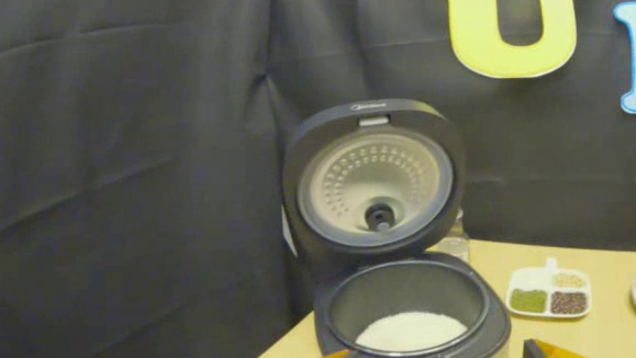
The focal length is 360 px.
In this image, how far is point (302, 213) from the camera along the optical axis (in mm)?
486

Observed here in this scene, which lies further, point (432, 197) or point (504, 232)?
point (504, 232)

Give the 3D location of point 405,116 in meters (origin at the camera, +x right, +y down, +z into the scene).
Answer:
(0.100, -0.083, 0.395)

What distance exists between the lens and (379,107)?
1.292 feet

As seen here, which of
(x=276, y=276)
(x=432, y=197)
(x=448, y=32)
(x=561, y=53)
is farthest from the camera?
(x=276, y=276)

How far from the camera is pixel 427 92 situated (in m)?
0.817

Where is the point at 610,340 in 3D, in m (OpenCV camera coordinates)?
(0.452, 0.318, 0.370)

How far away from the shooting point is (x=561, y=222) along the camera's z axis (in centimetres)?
69.1

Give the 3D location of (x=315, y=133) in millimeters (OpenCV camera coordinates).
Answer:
(-4, -60, 413)

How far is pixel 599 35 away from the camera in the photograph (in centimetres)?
54.5

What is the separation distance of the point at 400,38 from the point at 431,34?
0.273 ft

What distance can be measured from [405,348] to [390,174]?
289mm

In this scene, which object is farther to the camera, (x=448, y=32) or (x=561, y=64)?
(x=448, y=32)

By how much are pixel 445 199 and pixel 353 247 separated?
16.2 cm

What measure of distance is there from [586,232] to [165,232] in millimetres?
1066

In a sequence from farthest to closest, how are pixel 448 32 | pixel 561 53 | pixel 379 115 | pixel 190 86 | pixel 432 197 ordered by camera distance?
pixel 190 86 → pixel 448 32 → pixel 561 53 → pixel 432 197 → pixel 379 115

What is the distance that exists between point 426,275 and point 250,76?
808 millimetres

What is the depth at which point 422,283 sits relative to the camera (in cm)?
50.8

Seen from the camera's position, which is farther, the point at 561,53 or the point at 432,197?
the point at 561,53

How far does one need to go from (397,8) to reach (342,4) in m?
0.178

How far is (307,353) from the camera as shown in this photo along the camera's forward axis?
57.9 centimetres

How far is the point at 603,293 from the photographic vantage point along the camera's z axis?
48.4 centimetres

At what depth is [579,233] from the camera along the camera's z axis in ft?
2.196
